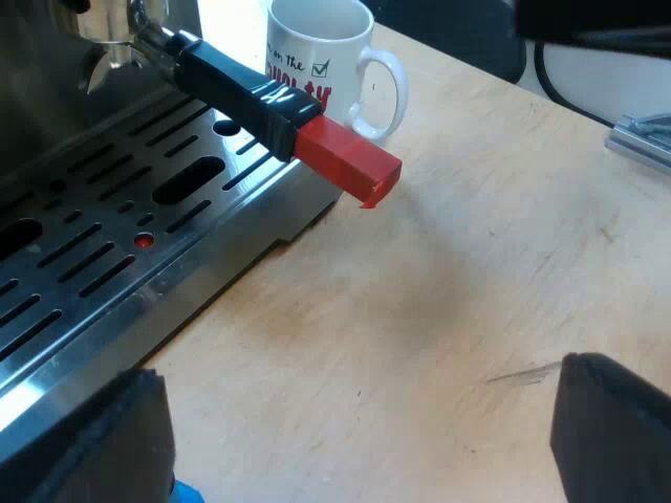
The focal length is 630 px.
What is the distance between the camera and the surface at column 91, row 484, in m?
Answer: 0.088 m
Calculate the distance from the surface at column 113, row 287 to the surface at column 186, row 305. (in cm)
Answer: 4.4 cm
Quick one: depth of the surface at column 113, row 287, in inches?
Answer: 13.2 in
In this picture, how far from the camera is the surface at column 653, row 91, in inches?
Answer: 50.4 in
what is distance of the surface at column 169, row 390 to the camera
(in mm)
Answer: 363 mm
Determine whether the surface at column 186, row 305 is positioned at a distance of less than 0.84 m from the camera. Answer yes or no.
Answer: yes
